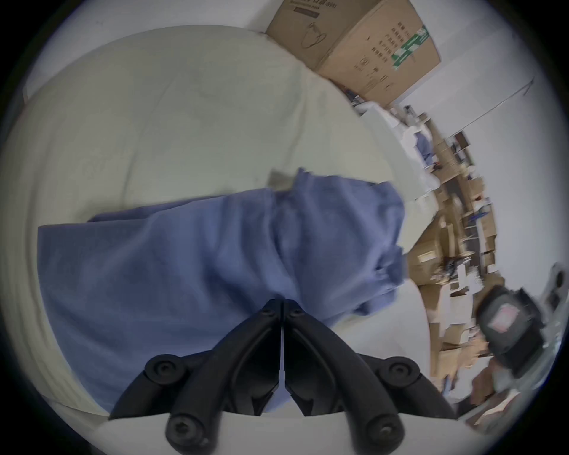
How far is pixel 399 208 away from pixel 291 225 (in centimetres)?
14.2

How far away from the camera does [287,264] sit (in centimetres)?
13.2

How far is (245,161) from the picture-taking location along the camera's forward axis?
17.3 cm

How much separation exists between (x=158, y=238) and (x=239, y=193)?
0.08 metres

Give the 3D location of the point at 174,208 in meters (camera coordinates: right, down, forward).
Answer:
(-0.083, -0.014, 0.109)

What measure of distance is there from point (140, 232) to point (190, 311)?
0.07m

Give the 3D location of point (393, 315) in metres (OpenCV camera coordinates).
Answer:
(0.166, 0.134, 0.201)

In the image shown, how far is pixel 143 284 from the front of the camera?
90 mm

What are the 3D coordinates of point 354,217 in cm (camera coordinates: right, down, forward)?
(6.5, -1.0, 14.9)

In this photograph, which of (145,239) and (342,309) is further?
(342,309)

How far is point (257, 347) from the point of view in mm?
64

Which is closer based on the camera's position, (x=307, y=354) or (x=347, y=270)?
(x=307, y=354)

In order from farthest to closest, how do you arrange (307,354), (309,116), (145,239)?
(309,116) → (145,239) → (307,354)

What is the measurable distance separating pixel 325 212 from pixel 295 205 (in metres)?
0.03

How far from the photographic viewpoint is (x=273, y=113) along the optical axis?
22.1 cm

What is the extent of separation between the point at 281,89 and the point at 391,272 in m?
0.36

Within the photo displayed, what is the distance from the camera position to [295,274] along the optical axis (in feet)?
0.43

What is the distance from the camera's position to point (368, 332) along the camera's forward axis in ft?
0.60

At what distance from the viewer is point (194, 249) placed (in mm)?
109

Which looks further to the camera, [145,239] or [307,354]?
[145,239]

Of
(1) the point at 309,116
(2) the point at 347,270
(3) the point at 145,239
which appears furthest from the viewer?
(1) the point at 309,116

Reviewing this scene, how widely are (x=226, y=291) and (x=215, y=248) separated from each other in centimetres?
3.4

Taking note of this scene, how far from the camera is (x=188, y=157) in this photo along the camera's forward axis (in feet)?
0.47
